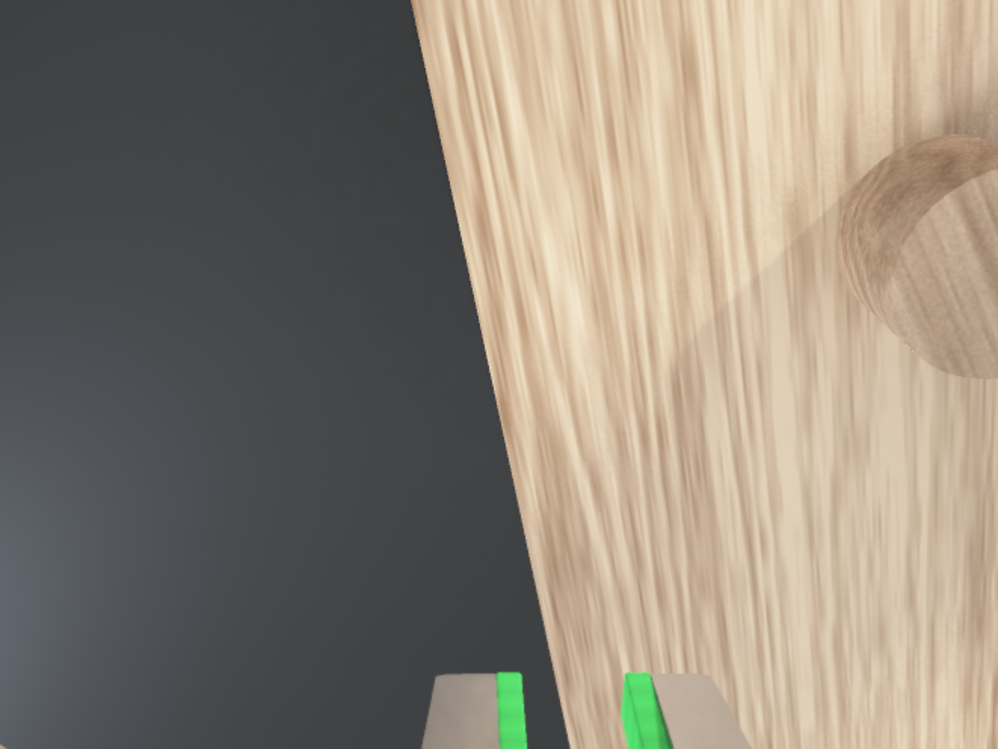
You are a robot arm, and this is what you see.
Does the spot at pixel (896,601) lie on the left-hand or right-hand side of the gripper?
right
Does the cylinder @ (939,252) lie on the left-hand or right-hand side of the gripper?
right
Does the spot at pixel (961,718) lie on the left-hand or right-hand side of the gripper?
right
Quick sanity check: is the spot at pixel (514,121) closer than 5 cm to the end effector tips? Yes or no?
no
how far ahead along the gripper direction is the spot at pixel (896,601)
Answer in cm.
9.2 cm
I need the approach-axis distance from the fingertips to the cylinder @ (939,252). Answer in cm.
6.6 cm
